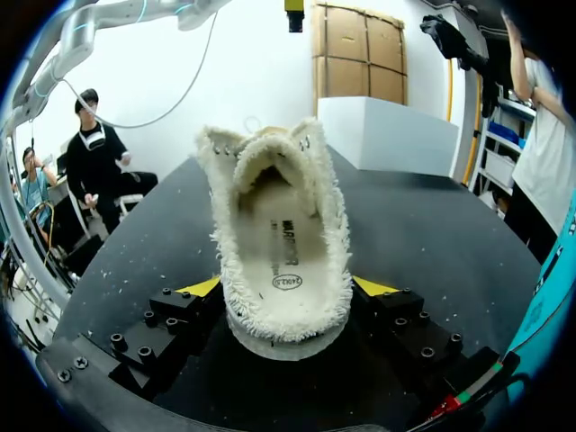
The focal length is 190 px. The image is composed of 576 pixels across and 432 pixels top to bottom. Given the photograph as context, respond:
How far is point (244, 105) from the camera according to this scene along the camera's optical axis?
50.25 inches

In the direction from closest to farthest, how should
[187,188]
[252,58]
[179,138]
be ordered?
[187,188]
[252,58]
[179,138]

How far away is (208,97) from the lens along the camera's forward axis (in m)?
1.210

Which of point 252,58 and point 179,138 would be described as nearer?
point 252,58

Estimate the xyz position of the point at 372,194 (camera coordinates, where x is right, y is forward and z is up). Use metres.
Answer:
(0.123, 0.255, 0.026)

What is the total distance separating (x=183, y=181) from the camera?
0.300m

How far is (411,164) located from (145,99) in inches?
75.92

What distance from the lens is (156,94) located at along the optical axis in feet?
3.620

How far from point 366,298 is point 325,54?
1511mm

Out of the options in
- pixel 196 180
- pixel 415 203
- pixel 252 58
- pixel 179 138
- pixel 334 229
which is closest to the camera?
pixel 334 229

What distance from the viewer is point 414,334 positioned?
49mm

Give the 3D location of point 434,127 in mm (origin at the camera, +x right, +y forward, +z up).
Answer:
(320, 290, 186)

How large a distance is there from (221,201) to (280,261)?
0.054 metres

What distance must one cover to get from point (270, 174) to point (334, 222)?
91mm

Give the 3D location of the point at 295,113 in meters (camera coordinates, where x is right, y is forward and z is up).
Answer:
(0.065, 1.332, 0.767)

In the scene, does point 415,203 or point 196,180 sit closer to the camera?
point 415,203

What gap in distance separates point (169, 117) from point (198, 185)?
1.499m

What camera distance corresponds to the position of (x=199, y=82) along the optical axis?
1.128 m

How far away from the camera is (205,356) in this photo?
0.081 meters

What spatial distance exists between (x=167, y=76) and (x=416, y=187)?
1.817 meters

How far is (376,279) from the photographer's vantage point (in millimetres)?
131

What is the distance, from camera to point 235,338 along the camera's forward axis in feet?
0.309

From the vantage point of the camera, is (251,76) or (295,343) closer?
(295,343)
